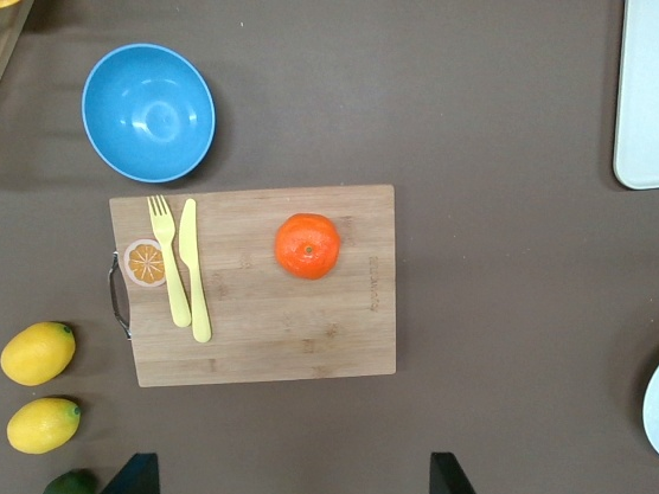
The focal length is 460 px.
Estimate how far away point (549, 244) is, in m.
0.57
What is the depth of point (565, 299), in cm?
58.5
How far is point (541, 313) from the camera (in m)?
0.59
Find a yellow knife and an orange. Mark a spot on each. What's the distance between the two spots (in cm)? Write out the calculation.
Yellow knife: pixel (187, 225), depth ≈ 53.2 cm
Orange: pixel (306, 243), depth ≈ 48.4 cm
Gap across the image ≈ 14.2 cm
Depth gap = 53.2 - 48.4 = 4.8 cm
Straight-line distance = √(gap across the image² + depth gap²) = √(14.2² + 4.8²) = 15.0 cm
